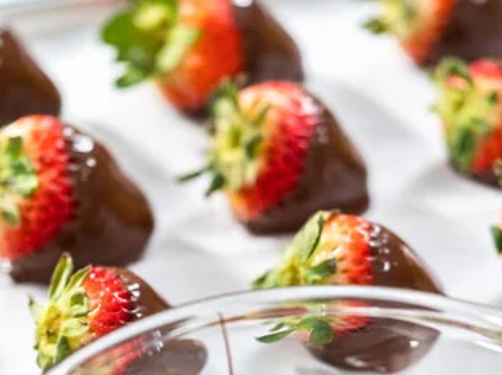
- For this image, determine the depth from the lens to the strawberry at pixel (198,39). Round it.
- 22 inches
